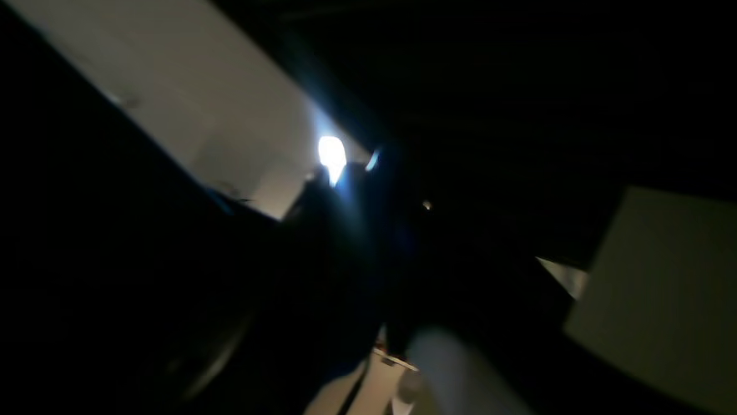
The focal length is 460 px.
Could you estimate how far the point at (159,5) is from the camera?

116.2 in

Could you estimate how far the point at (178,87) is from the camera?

126.3 in

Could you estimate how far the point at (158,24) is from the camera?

118.2 in

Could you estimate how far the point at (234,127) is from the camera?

134.6 in

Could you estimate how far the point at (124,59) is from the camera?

119.9 in

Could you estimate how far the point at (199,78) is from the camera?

126.4 in

